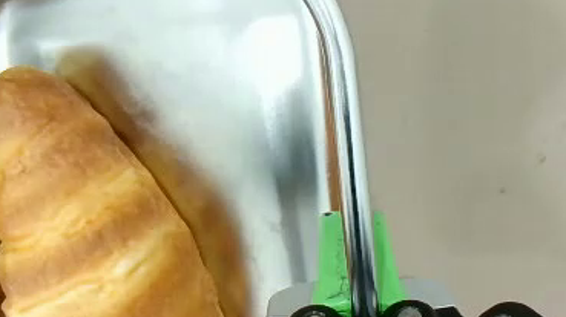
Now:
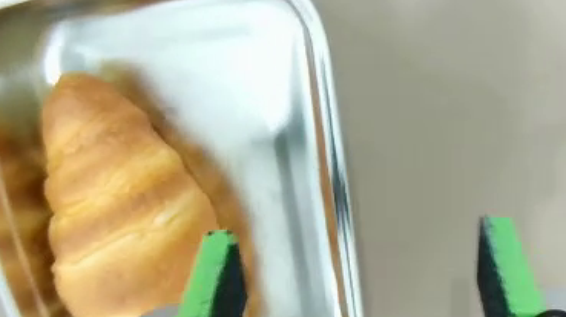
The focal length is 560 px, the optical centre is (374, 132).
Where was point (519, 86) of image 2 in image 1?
[465, 13]
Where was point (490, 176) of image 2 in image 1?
[447, 87]
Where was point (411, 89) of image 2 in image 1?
[381, 19]
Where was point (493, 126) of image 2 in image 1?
[447, 46]
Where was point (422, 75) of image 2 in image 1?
[388, 8]
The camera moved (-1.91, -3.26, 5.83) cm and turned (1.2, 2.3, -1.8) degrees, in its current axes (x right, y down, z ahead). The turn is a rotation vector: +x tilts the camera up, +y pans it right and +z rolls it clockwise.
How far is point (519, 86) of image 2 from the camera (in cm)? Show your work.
In image 1: (465, 13)
Lens distortion: small
Without the rotation = (465, 13) rotated by (-1.2, -2.3, 1.8) degrees = (445, 28)
Disparity in x = 445 - 519 = -74 px
Pixels from centre = 445 - 374 = 71 px
Depth = (focal length · move right - pixels from centre · move ahead) / disparity = (560 · (-1.91) - 71 · 5.83) / (-74) = (-1069.6 - 413.93) / (-74) = -1483.53 / (-74) = 20.0 cm
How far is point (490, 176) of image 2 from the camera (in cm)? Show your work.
In image 1: (447, 87)
Lens distortion: small
Without the rotation = (447, 87) rotated by (-1.2, -2.3, 1.8) degrees = (425, 101)
Disparity in y = 101 - 176 = -75 px
Pixels from centre = 101 - 132 = -31 px
Depth = (focal length · move down - pixels from centre · move ahead) / disparity = (560 · (-3.26) - (-31) · 5.83) / (-75) = (-1825.6 - (-180.73)) / (-75) = -1644.87 / (-75) = 21.9 cm
